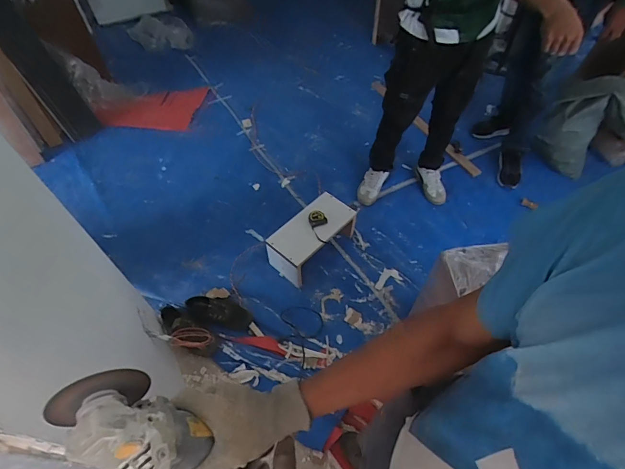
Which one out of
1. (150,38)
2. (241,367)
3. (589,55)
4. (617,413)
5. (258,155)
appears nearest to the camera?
(617,413)

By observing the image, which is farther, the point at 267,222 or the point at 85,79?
the point at 85,79

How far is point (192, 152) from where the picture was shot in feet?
6.635

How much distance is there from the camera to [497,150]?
185.4 cm

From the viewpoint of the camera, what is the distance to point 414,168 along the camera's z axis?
1874mm

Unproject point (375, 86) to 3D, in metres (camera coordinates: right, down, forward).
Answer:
(0.367, -0.868, 2.208)

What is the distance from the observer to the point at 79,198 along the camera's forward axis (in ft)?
5.745

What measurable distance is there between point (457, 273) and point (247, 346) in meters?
0.831

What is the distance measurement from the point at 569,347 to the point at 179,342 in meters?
1.226

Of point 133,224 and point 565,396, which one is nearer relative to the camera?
point 565,396

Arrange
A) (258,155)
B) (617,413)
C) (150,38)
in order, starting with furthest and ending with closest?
(150,38) → (258,155) → (617,413)

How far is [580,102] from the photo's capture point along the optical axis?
159.1cm

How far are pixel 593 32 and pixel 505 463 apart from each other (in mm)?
1770

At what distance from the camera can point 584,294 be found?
230 mm

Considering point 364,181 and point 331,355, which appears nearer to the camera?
point 331,355

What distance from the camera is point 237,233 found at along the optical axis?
1.747 metres

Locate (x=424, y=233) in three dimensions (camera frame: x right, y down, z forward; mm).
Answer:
(500, -3, 1680)

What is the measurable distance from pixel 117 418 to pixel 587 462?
0.341 meters

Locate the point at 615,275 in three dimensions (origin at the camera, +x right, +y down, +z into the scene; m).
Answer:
(0.172, 0.023, 0.214)

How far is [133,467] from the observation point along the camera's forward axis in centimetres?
33.8

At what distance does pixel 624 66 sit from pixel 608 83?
4.75 inches

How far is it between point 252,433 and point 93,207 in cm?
168.3

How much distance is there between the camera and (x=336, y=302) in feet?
4.950
